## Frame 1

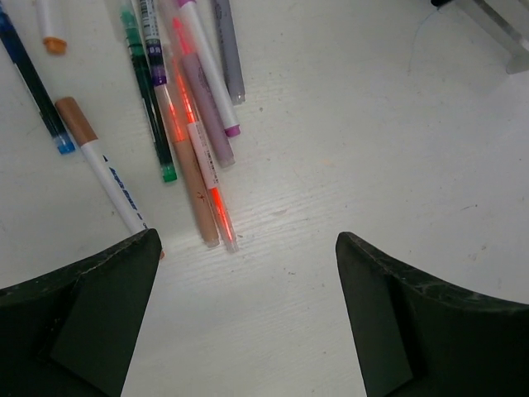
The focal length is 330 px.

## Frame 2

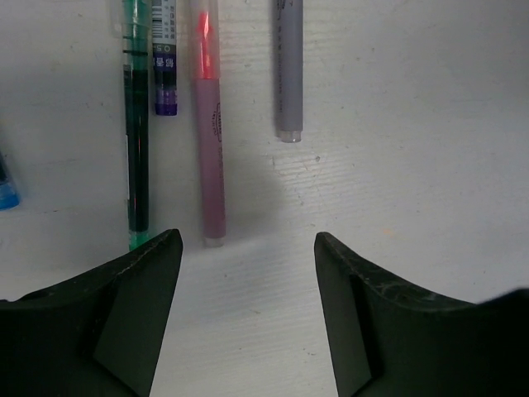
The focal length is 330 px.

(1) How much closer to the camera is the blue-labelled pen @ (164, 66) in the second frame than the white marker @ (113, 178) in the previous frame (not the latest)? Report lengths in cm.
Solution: 9 cm.
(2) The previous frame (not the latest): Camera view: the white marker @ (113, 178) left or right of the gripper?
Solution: Left.
